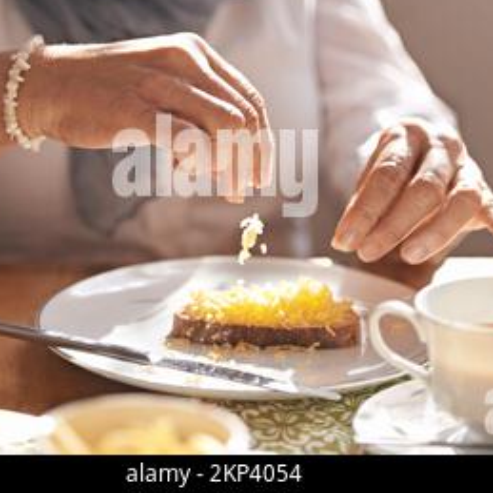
* **the white bowl at pixel (149, 410) z-depth:** 39 inches
* **the slice of toast at pixel (267, 334) z distance from camera:** 47 inches
* **further back: the point at (238, 31) or the white plate at pixel (168, 292):** The point at (238, 31)
* **range to the bread slice at pixel (269, 316):** 47 inches
* **distance camera to the butter knife at pixel (147, 360):** 45 inches
* **the point at (233, 316) distance from viewpoint:** 47 inches
* **the point at (48, 65) distance from lens:** 48 inches
